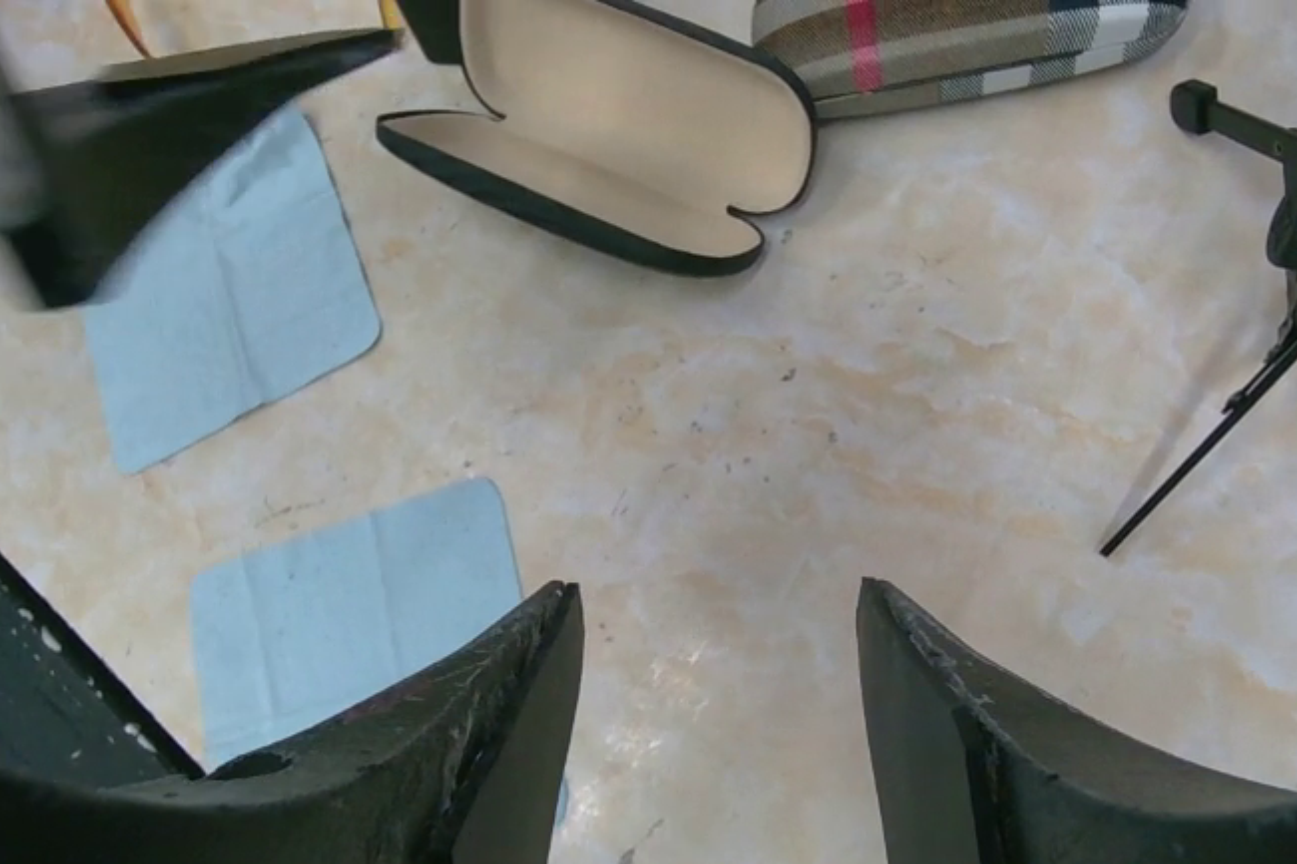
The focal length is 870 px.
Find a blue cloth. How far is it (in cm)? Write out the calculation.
Location: (238, 314)
Edge pixels: (92, 353), (343, 222)
Apparent span = sqrt((343 - 92)^2 + (353 - 222)^2) = 283 px
Physical span: about 13.2 cm
Distance = focal length * physical span / apparent span = 870 * 13.2 / 283 = 40.6 cm
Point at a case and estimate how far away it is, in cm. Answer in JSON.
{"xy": [637, 144], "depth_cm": 35.3}
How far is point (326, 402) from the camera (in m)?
0.359
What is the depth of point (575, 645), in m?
0.143
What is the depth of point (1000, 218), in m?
0.322
